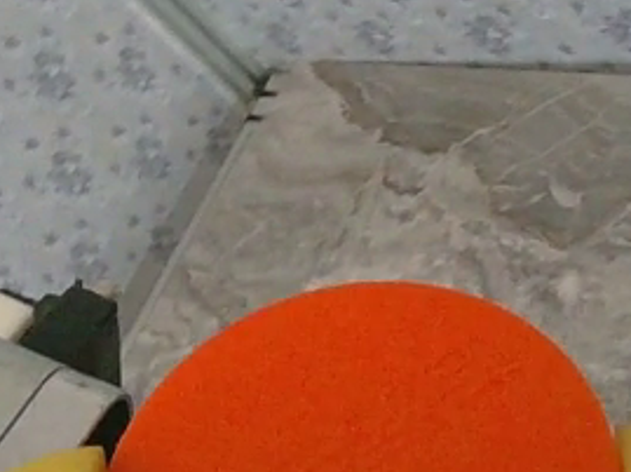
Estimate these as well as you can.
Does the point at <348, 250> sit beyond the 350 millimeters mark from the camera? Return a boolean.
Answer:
True
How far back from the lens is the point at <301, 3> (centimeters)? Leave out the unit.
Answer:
77.6
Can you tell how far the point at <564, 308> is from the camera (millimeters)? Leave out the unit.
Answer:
573
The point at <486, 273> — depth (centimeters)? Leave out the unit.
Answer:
62.1
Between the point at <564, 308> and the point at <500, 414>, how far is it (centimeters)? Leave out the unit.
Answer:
50.6
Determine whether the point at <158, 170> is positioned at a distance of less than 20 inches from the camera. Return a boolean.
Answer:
False
